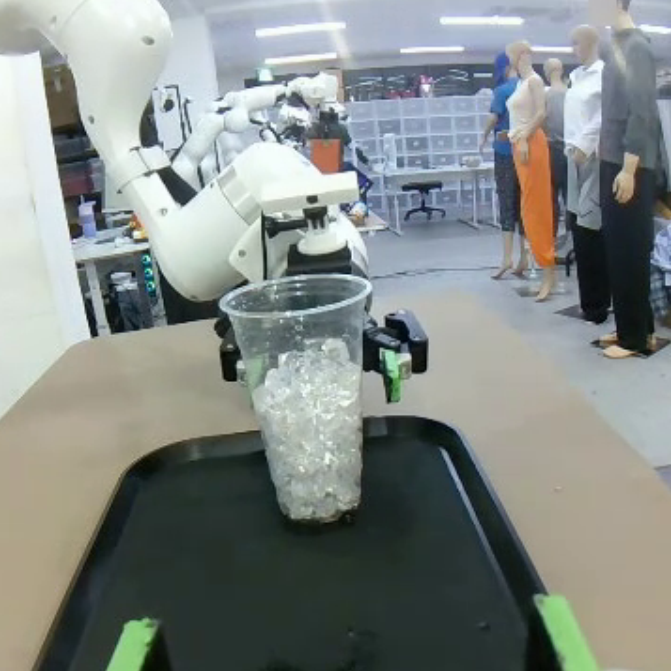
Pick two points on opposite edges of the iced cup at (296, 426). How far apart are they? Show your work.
Real size: about 14.9 cm
Edge pixels: (296, 277), (296, 519)
Apparent size = 519 - 277 = 242 px
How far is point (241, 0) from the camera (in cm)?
479.1
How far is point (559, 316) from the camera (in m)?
3.664
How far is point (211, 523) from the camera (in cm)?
44.1
